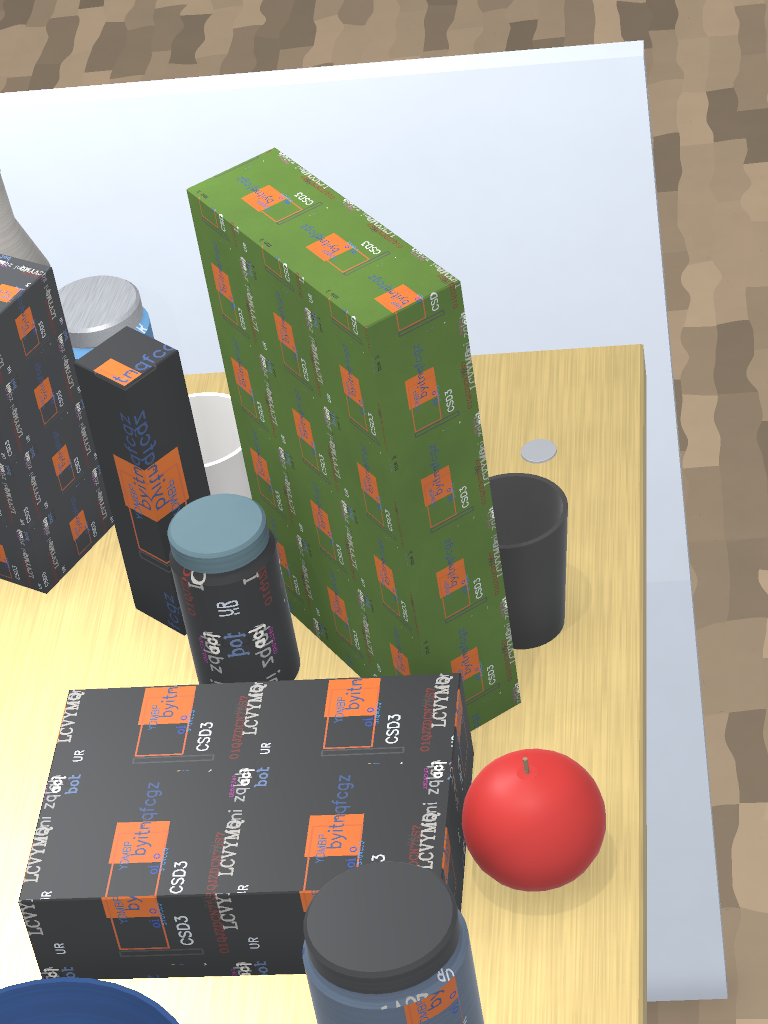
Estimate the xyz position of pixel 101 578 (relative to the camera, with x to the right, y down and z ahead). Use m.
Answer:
(-0.174, 0.041, 1.755)

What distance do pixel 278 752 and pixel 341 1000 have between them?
9.22 inches

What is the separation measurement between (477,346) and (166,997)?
28.00 inches

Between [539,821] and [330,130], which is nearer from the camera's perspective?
[539,821]

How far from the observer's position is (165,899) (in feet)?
4.77

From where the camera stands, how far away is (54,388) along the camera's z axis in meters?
1.70

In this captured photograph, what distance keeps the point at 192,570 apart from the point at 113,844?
175 mm

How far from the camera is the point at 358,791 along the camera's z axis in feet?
4.89

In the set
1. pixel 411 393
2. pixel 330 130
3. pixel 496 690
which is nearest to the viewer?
pixel 411 393

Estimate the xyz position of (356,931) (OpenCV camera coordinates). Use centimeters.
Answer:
(-1.3, 19.4, 131.8)

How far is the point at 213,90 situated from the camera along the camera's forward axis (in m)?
1.94

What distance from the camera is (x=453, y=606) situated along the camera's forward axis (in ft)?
5.08

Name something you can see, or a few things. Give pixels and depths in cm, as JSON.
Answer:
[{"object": "coin", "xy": [538, 451], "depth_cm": 179.0}, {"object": "jar", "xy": [389, 950], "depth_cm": 130.7}]

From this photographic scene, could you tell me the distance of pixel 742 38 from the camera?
12.263 ft

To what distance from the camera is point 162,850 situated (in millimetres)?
1478

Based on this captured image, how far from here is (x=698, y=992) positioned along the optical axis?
8.182 ft

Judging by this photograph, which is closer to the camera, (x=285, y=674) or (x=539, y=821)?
(x=539, y=821)

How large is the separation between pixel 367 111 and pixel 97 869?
2.193 feet
